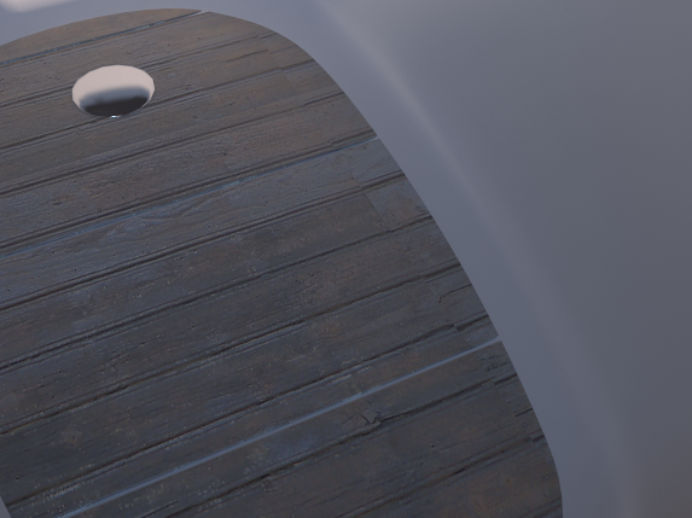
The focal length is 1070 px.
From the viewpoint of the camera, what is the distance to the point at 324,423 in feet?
4.12

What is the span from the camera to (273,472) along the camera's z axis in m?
1.22

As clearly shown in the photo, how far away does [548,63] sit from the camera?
132cm

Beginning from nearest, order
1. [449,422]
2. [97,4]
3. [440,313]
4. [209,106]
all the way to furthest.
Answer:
[449,422] < [440,313] < [209,106] < [97,4]

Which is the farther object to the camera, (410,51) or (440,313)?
(410,51)

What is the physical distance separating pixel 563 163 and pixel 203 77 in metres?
0.62

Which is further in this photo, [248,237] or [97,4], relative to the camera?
[97,4]

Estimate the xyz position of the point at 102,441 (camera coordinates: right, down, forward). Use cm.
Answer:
(-28, 21, 124)

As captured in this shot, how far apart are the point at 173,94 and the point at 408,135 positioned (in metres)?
0.37

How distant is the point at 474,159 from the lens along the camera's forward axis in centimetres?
146

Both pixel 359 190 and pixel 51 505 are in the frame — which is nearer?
pixel 51 505

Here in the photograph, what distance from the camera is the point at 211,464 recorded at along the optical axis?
1.22 m

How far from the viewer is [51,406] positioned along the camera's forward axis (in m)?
1.27

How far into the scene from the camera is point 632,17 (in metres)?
1.17

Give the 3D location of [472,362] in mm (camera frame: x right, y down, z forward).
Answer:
(156, 127, 1314)

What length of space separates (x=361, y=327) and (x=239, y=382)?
17 centimetres

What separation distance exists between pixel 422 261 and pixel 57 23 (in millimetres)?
751

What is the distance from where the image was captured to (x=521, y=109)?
1375mm

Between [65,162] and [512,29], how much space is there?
2.14 feet

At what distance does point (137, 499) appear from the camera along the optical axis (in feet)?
3.91

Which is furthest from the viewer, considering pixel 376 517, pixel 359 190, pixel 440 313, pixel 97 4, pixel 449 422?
pixel 97 4

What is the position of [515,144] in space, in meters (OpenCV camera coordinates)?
(0.22, -0.15, 1.39)

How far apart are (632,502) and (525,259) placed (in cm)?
35
